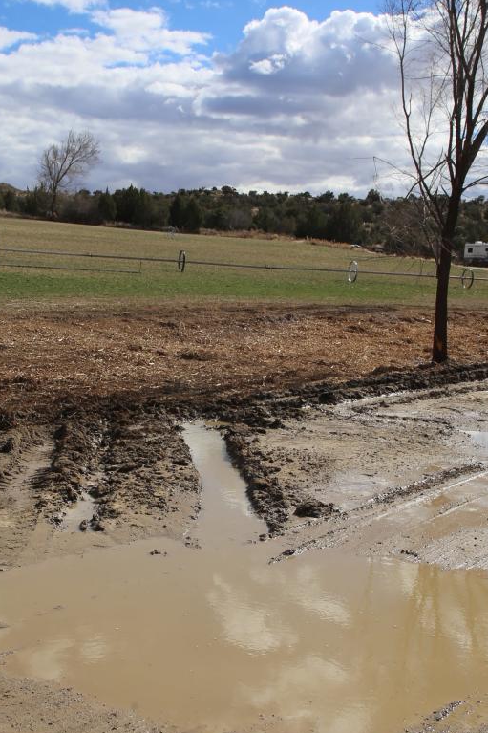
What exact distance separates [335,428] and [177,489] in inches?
121

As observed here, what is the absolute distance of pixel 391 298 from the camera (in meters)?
31.9

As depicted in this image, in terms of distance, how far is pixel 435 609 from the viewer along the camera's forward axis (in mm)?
5183

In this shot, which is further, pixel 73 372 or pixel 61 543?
pixel 73 372

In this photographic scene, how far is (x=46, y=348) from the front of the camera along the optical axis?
14368 millimetres

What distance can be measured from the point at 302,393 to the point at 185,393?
5.21 feet

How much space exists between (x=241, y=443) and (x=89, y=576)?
147 inches

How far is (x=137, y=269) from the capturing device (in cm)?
3789

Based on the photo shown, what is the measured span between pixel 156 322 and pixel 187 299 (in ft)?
21.5

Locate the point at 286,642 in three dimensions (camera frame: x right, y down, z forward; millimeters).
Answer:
(230, 1485, 4640)

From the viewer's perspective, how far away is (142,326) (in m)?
18.4

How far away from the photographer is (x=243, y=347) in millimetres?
16380

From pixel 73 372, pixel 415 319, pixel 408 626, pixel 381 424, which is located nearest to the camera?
pixel 408 626

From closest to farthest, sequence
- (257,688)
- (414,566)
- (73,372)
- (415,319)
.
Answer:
(257,688)
(414,566)
(73,372)
(415,319)

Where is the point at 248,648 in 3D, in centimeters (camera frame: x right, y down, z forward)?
(2, 149, 456)

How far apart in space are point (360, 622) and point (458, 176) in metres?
11.6

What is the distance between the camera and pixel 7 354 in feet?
44.1

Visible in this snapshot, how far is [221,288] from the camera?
101 ft

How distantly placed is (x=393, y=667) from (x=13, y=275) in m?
26.4

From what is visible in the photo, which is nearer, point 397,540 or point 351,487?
point 397,540

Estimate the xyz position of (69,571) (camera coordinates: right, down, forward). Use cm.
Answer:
(-110, 129, 539)

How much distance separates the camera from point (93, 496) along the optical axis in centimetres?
694

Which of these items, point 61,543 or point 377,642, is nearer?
point 377,642
